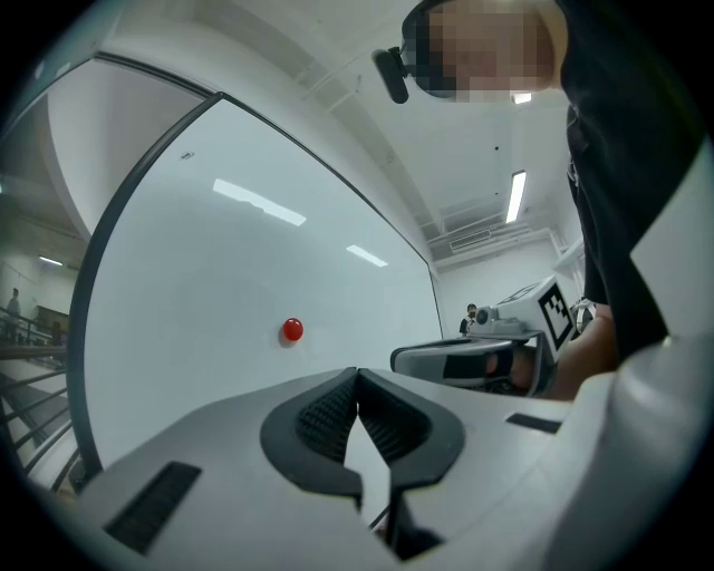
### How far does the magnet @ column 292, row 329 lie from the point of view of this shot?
Somewhere near 20.8 centimetres.

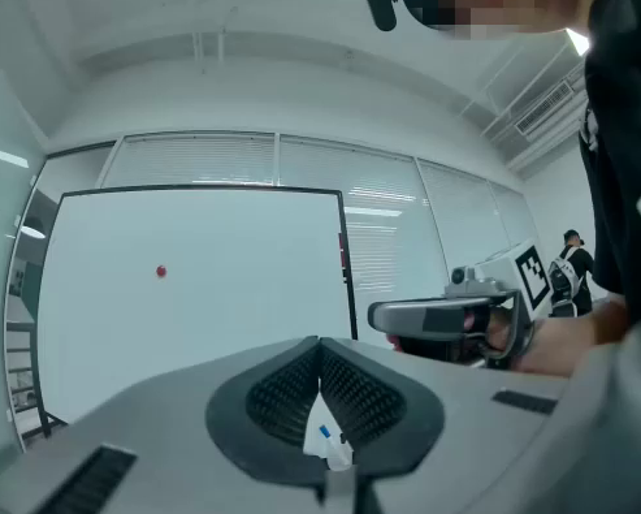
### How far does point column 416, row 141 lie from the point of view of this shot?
Somewhere near 149.7 centimetres.

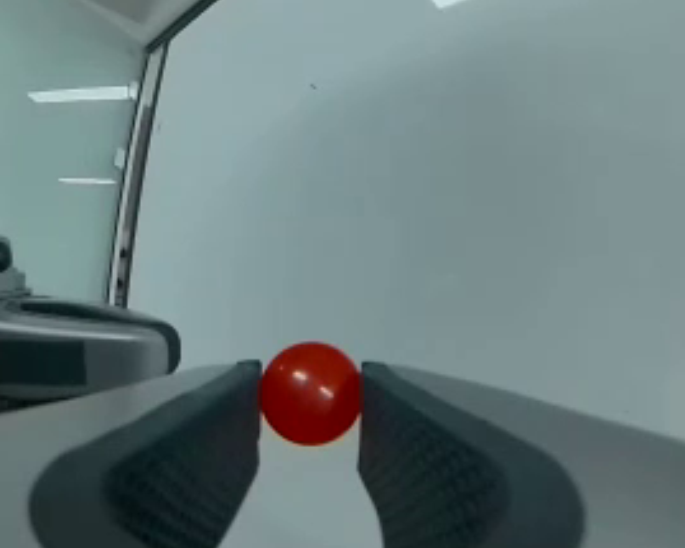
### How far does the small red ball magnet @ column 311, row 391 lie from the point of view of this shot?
Somewhere near 11.7 centimetres.

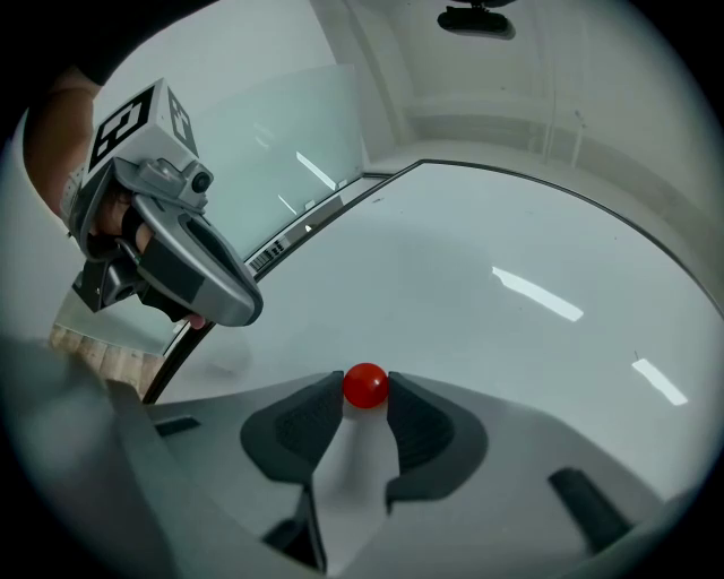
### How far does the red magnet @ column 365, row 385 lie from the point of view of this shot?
Somewhere near 10.1 centimetres.

